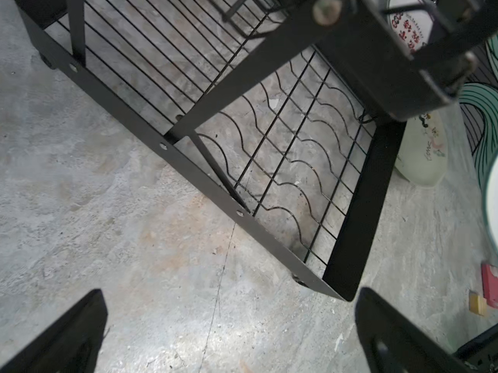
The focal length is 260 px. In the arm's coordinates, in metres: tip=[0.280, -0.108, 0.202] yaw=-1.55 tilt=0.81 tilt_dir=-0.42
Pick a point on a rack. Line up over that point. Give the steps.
Rack: pixel (247, 73)
Spot straight below the gripper: (149, 249)
Error right in the image ≈ 0.009 m
Error up in the image ≈ 0.087 m
Image right, in the arm's axes = (cos(yaw), sin(yaw)) = (cos(-1.55), sin(-1.55)) = (0.021, -1.000)
Image up, in the arm's axes = (-sin(yaw), cos(yaw)) = (1.000, 0.021)
Move = error right × image right + error up × image up = 0.009 × (0.021, -1.000) + 0.087 × (1.000, 0.021) = (0.087, -0.007) m
Goal = tip + move = (0.280, -0.108) + (0.087, -0.007) = (0.367, -0.115) m
Length of the move = √(0.087² + (-0.007)²) = 0.087 m
Already lined up (within 0.02 m)? 0.087 ≥ 0.02, so no
